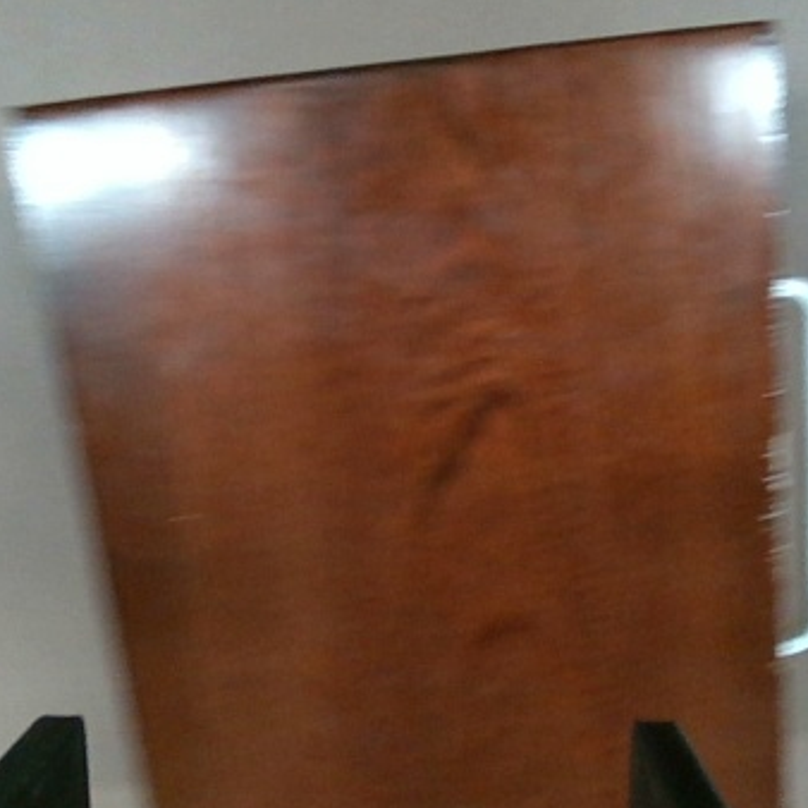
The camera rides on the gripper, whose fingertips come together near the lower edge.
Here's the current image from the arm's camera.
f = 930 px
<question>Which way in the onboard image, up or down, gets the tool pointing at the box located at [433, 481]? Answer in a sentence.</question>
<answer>I'd say up.</answer>
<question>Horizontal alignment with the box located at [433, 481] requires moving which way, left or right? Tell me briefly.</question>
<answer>right</answer>
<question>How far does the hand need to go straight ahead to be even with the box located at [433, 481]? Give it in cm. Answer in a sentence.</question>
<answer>The box located at [433, 481] is 18 centimetres ahead.</answer>
